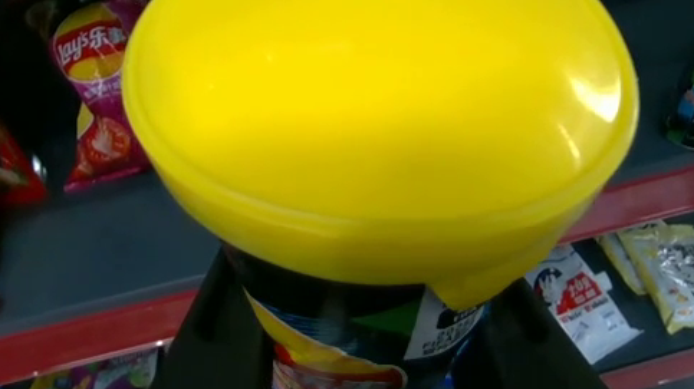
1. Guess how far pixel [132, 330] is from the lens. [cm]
33.8cm from the camera.
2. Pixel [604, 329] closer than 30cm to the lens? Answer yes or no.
No.
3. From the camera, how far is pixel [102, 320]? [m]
Estimated at 0.332m.
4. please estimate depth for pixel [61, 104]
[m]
About 0.526m from the camera.
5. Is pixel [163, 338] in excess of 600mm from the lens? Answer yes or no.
No.
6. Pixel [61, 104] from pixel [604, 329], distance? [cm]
approx 80.9cm
